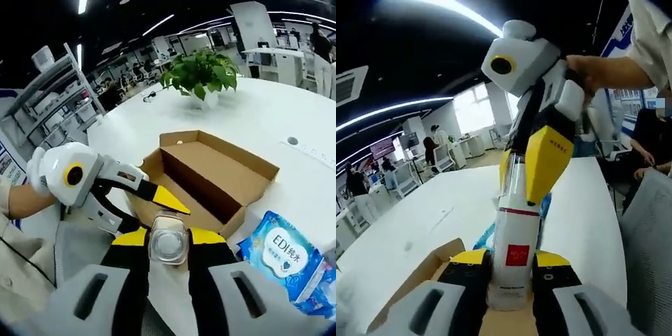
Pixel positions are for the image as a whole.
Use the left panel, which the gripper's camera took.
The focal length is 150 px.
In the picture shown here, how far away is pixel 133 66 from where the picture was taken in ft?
16.20

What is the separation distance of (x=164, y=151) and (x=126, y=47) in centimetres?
650.0

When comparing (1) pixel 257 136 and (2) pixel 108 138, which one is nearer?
(1) pixel 257 136

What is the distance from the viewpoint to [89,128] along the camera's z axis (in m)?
1.39

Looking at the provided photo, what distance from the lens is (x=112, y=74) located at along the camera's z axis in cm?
484.0

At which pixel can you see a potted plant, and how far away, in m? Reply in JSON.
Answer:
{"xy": [203, 70], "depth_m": 0.507}

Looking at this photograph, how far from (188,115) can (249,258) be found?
2.136 feet

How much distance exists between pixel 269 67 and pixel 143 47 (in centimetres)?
484.7

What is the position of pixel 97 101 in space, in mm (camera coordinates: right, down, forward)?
(-1025, -968, 1814)

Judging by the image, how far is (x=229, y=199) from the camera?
24.8cm

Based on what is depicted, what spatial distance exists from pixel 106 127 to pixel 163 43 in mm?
5800

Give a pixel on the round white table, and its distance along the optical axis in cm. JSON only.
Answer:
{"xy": [273, 120], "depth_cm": 44.8}

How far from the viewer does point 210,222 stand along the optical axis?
1.017 feet

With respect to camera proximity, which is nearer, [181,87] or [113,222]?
[113,222]

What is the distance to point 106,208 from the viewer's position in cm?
17.0

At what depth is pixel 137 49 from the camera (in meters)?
4.56

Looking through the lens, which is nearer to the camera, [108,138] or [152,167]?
[152,167]

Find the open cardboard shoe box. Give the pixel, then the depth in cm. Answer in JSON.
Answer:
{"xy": [220, 175], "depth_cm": 30.6}

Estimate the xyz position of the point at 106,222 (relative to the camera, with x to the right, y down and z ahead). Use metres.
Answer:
(-0.078, 0.069, 0.165)

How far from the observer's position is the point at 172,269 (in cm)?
26.6
